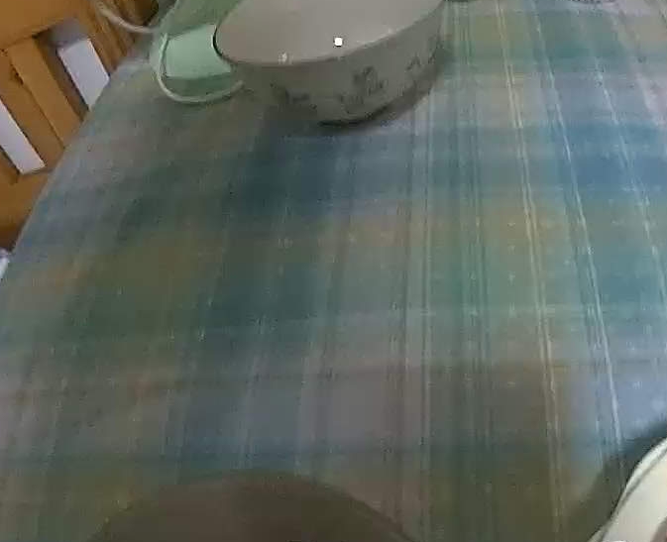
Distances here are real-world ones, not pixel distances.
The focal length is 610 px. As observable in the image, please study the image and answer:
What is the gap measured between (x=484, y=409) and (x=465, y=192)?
0.12 meters

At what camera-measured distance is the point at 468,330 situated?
24.5cm

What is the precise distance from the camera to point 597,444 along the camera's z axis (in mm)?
201

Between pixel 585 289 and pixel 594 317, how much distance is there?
0.01 metres

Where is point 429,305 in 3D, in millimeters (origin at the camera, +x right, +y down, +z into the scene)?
(41, 15, 257)

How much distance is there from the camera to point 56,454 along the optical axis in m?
0.26

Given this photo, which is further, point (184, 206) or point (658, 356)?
point (184, 206)

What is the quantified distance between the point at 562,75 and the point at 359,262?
7.23 inches

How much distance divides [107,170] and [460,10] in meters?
0.27

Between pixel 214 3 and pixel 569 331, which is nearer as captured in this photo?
pixel 569 331

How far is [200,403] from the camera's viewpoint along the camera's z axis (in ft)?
0.84

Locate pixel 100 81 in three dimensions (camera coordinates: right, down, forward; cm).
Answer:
(-27.9, -23.1, 66.5)

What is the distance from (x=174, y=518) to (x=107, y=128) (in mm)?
351

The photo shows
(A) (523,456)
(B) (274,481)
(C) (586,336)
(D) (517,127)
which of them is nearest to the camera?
(B) (274,481)

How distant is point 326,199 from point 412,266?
67mm

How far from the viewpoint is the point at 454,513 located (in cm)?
19.9

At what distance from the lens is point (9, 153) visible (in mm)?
759

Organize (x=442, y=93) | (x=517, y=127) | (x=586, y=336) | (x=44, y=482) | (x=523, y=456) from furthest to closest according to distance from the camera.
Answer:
1. (x=442, y=93)
2. (x=517, y=127)
3. (x=44, y=482)
4. (x=586, y=336)
5. (x=523, y=456)

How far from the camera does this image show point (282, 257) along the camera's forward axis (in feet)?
0.97

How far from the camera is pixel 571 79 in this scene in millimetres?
342

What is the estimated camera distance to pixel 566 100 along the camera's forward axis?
1.081ft

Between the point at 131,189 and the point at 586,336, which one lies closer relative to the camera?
the point at 586,336

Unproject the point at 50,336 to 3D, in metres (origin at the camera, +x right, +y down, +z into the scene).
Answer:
(-0.155, 0.028, 0.307)
